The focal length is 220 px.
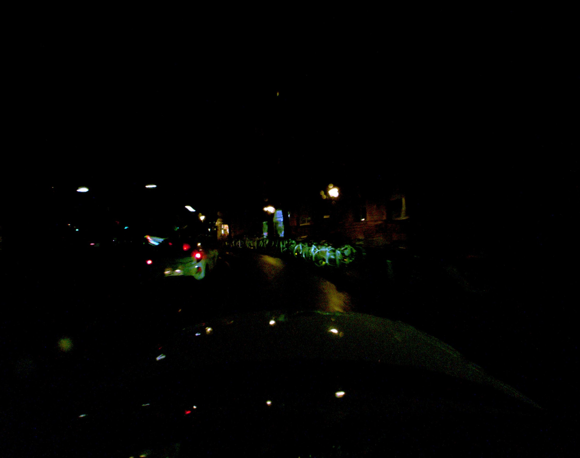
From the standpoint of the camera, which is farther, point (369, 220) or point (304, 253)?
point (369, 220)

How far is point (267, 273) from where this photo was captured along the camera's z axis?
7802mm

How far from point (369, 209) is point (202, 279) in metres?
11.0

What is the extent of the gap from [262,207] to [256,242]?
28.5ft

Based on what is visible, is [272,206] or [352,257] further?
[272,206]

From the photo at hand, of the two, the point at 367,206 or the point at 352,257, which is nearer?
the point at 352,257

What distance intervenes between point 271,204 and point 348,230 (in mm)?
10630

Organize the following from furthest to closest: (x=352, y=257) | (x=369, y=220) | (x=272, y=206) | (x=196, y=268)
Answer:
(x=272, y=206) → (x=369, y=220) → (x=352, y=257) → (x=196, y=268)

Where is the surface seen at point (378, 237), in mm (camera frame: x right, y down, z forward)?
(4996, 561, 12856)

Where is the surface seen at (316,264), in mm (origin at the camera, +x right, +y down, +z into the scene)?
(899, 1483, 8888)

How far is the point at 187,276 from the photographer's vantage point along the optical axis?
19.2ft

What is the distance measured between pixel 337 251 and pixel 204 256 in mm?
4839

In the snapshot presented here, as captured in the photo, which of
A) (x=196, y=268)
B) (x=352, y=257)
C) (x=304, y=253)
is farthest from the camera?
(x=304, y=253)

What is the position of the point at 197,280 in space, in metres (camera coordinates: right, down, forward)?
(-2.63, 1.42, 5.89)

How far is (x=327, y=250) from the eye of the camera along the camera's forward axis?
8504 millimetres

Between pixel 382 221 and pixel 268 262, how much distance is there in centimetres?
686

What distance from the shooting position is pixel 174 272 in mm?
5805

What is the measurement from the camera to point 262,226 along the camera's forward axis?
85.8 ft

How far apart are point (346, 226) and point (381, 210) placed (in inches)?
136

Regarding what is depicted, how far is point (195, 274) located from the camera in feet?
19.4

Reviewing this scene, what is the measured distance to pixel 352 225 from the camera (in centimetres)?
1508

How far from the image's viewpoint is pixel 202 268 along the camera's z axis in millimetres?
6021

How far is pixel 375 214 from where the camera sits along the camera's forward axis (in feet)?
43.0
